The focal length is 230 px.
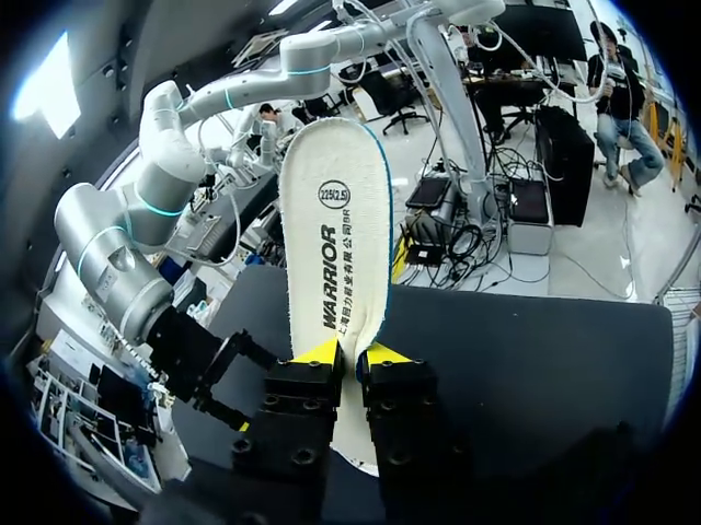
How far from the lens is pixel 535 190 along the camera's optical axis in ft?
2.636

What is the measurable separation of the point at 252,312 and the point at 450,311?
0.500m

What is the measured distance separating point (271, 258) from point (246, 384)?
178.3 cm

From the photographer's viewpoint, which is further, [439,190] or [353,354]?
[439,190]

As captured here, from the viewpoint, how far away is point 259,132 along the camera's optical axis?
1.487 metres

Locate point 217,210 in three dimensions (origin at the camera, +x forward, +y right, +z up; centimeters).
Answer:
(159.2, -107.2, 37.0)

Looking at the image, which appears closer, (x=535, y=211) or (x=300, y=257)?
(x=300, y=257)

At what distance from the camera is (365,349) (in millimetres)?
100

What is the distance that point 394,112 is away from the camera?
2614 mm

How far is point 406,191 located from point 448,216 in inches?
33.20

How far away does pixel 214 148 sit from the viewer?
3.658 feet

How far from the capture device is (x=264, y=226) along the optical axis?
2.106 m

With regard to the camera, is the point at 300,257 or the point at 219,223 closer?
the point at 300,257

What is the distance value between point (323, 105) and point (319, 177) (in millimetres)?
5528

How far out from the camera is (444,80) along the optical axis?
0.618m

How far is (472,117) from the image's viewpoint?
2.439 ft

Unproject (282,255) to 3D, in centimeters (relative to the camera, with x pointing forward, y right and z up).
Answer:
(202.8, -63.6, 1.5)

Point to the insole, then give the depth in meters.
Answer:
[334, 219], 0.106 meters
